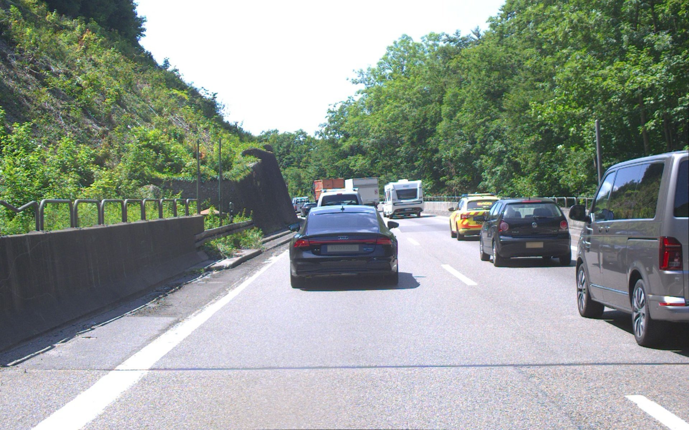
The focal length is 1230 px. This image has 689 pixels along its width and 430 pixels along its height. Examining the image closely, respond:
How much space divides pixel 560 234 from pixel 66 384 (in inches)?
650

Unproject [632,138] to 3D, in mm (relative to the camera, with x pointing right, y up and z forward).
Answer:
(12250, 3014, 51984)

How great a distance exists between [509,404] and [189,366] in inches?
137

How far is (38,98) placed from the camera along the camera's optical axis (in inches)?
1833

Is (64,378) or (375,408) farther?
(64,378)

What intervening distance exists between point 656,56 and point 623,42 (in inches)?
97.3

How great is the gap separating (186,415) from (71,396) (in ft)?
4.04

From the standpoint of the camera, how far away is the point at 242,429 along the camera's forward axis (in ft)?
27.2

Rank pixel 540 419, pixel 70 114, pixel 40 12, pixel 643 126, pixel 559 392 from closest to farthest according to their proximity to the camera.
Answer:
pixel 540 419 < pixel 559 392 < pixel 70 114 < pixel 643 126 < pixel 40 12

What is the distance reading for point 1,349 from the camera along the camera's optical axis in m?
12.0

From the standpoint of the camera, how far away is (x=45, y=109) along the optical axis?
45748 mm

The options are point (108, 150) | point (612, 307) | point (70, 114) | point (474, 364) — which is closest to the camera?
point (474, 364)

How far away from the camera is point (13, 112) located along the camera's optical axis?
39143 millimetres

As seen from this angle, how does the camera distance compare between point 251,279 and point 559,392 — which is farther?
point 251,279

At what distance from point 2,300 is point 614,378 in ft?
20.3

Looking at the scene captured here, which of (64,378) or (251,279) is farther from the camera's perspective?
(251,279)

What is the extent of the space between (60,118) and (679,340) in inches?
1506

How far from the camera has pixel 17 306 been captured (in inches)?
517

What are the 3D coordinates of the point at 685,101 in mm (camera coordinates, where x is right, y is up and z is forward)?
(13226, 4191, 47378)

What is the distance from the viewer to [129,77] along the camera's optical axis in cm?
6349

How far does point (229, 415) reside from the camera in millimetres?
8804

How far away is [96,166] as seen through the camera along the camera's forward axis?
41.1 m

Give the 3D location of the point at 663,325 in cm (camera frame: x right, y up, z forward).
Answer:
(310, -111, 1186)
